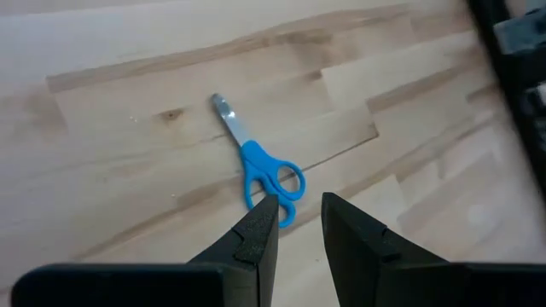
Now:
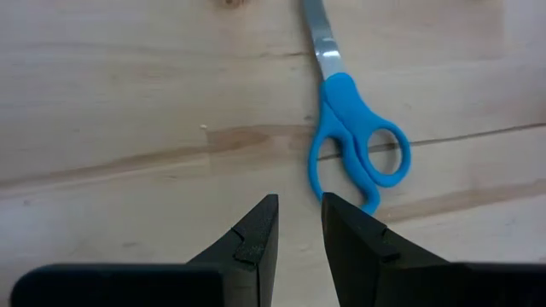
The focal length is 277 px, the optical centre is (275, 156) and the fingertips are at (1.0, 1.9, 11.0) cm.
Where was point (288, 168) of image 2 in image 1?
[233, 206]
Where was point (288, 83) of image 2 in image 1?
[219, 154]
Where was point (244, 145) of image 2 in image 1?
[202, 199]
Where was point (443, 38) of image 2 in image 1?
[298, 107]
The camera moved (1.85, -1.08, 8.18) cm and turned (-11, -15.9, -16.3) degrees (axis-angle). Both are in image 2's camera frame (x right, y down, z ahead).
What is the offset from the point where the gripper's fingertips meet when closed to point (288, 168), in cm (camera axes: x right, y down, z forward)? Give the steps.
Match in image 1: (233, 206)
Lens distortion: small
Without the rotation = (233, 206) rotated by (11, 15.9, 16.3) degrees = (305, 150)
Shift in y = 150 - 168 = -18 px
Pixels from centre = 150 - 156 = -6 px
Depth = (focal length * move down - pixels from centre * move ahead) / shift = (277 * (-1.08) - (-6) * 8.18) / (-18) = (-299.16 - (-49.08)) / (-18) = -250.08 / (-18) = 13.9 cm
Right of the camera = (x - centre x) * depth / focal length = (288 - 275) * 13.9 / 277 = 0.7 cm
Down from the camera = (y - centre y) * depth / focal length = (168 - 156) * 13.9 / 277 = 0.6 cm
Offset = (right, down, depth) - fingertips = (0.7, 0.6, 13.9) - (1.0, 1.9, 11.0) = (-0.3, -1.3, 2.9) cm
Between the fingers? no
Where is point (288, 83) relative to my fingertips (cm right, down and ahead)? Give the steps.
Match in image 1: (219, 154)
Lens distortion: small
Without the rotation = (219, 154) rotated by (11, 15.9, 16.3) degrees = (306, 96)
Shift in x = 306 - 288 = 18 px
Pixels from centre = 306 - 275 = 31 px
Depth = (focal length * move right - pixels from centre * move ahead) / shift = (277 * 1.85 - 31 * 8.18) / 18 = (512.45 - 253.58) / 18 = 258.87 / 18 = 14.4 cm
Right of the camera = (x - centre x) * depth / focal length = (288 - 275) * 14.4 / 277 = 0.7 cm
Down from the camera = (y - centre y) * depth / focal length = (83 - 156) * 14.4 / 277 = -3.8 cm
Offset = (right, down, depth) - fingertips = (0.7, -3.8, 14.4) - (1.0, 1.9, 11.0) = (-0.3, -5.7, 3.4) cm
Between the fingers? no
